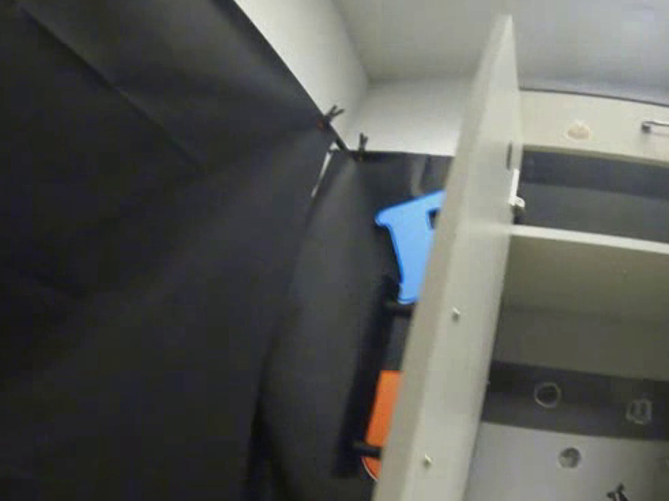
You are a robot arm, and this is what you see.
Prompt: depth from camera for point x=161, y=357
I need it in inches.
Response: 25.7 in

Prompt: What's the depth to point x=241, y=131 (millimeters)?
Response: 834 mm

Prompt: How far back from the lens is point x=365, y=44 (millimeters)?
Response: 1886 mm

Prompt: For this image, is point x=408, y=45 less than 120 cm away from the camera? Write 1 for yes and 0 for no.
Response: 0

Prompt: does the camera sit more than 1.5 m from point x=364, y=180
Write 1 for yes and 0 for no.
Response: 0

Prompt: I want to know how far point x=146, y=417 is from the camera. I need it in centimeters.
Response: 60.6 cm

